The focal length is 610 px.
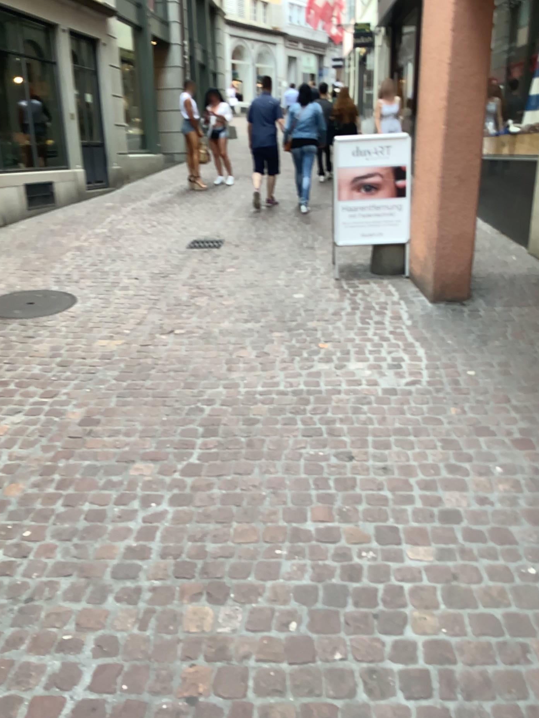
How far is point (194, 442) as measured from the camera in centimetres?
291

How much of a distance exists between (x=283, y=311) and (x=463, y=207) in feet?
4.91

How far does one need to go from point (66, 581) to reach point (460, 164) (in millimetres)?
3670

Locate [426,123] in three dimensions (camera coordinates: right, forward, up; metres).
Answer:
(1.13, 4.38, 1.70)

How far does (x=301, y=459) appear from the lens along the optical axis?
2747 millimetres

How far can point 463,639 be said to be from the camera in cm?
183

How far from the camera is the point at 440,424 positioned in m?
2.95

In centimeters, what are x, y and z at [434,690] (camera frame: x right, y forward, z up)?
(45, 167, -91)

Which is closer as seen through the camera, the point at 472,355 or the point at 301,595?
the point at 301,595

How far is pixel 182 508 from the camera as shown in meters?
2.46

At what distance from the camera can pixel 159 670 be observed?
1.77 meters

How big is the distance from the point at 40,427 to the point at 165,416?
0.63m

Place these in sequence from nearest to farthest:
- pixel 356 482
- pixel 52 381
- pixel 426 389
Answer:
pixel 356 482
pixel 426 389
pixel 52 381

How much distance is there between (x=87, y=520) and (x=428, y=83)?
3675 mm

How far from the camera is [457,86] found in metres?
4.13

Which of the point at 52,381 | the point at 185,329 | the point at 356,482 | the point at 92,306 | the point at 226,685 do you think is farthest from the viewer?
the point at 92,306

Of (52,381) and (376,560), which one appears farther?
(52,381)

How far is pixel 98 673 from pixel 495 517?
150cm

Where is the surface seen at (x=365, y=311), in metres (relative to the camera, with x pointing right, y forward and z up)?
(0.69, 4.42, 0.34)

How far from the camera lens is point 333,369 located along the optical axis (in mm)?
3557

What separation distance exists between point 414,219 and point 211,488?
9.86 ft

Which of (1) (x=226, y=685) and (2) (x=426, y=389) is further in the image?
(2) (x=426, y=389)

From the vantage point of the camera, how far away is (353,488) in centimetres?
253
